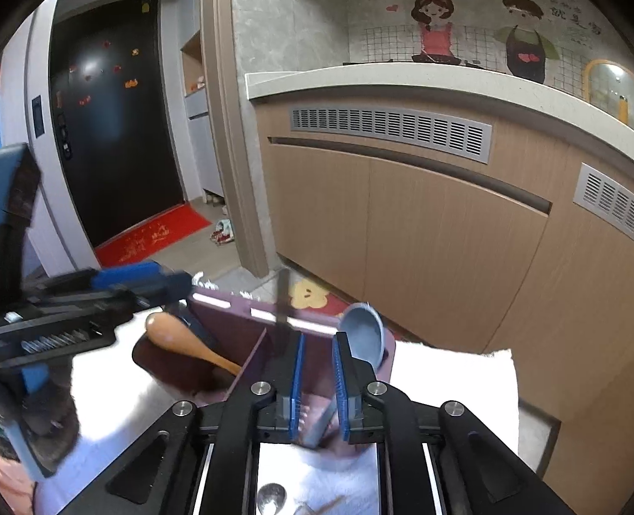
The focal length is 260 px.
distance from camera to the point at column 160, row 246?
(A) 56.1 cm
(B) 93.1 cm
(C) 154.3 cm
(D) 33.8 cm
C
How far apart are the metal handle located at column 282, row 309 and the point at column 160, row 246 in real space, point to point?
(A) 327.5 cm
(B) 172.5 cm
B
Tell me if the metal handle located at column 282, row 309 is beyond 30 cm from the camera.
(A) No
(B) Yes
A
